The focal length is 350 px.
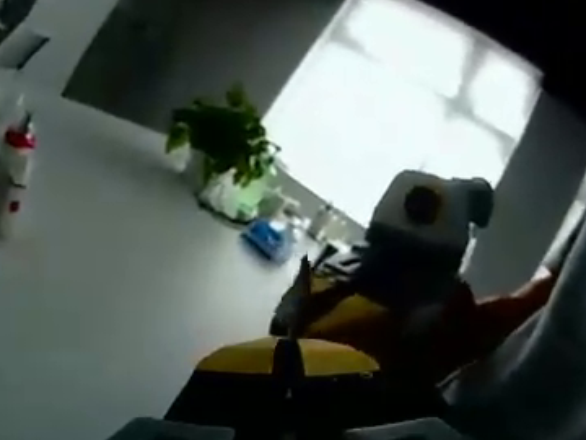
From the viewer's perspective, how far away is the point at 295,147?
256.8 cm

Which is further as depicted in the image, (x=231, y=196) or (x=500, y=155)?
(x=500, y=155)

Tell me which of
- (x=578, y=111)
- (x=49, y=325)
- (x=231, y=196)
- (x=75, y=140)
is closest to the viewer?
(x=49, y=325)

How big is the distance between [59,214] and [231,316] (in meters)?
0.332

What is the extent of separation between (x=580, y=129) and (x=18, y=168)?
315.2 cm

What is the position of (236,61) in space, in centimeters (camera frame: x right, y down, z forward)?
(-47.0, -131.3, 263.9)

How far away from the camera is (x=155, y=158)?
1152mm

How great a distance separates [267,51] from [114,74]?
5.338ft

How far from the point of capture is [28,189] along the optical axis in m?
0.448

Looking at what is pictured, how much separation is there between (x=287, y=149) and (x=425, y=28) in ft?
4.918

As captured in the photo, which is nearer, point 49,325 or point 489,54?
point 49,325

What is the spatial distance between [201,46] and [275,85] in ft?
2.758

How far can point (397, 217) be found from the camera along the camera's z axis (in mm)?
230

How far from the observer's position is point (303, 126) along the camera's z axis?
255.4 centimetres

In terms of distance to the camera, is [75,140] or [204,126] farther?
[204,126]

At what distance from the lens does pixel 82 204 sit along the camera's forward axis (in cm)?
54.2

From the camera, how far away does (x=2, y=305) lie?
25.0 cm

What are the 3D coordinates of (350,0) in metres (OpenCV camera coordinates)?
(0.497, -1.816, 2.449)

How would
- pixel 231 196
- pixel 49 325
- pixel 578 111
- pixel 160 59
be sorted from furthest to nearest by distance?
pixel 160 59, pixel 578 111, pixel 231 196, pixel 49 325

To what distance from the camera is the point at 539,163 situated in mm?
2080

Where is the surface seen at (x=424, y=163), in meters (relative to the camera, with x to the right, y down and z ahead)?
(0.939, -0.386, 2.326)

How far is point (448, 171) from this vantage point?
2.279 meters

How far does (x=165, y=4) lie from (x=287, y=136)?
1952mm
